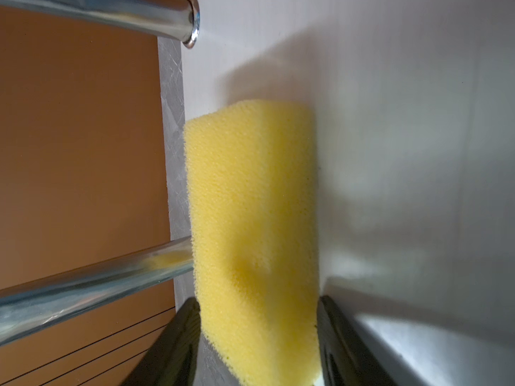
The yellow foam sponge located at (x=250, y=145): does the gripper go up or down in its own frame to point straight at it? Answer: up
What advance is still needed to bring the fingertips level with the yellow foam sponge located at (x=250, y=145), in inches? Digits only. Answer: 0.8
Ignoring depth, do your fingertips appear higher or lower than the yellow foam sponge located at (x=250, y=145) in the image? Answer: lower
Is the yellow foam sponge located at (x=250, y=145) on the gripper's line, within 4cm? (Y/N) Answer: N
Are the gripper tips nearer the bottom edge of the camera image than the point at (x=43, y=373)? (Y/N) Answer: N
